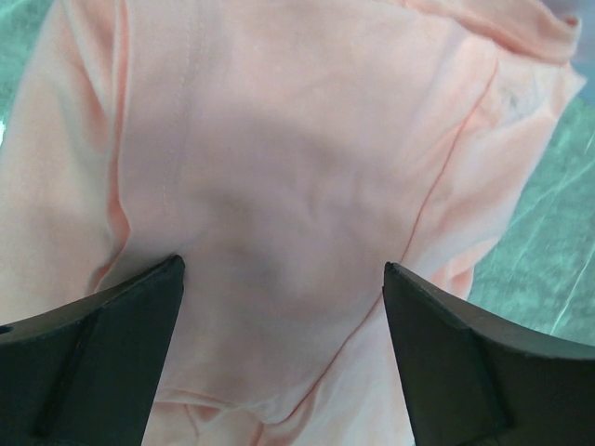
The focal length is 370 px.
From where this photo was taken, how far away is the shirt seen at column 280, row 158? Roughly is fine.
16cm.
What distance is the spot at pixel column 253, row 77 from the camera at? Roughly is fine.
15cm.
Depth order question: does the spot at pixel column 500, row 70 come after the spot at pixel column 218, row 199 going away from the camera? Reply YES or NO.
YES.
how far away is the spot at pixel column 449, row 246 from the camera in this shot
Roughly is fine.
20cm.
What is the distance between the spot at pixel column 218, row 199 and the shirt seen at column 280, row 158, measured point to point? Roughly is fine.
3cm.
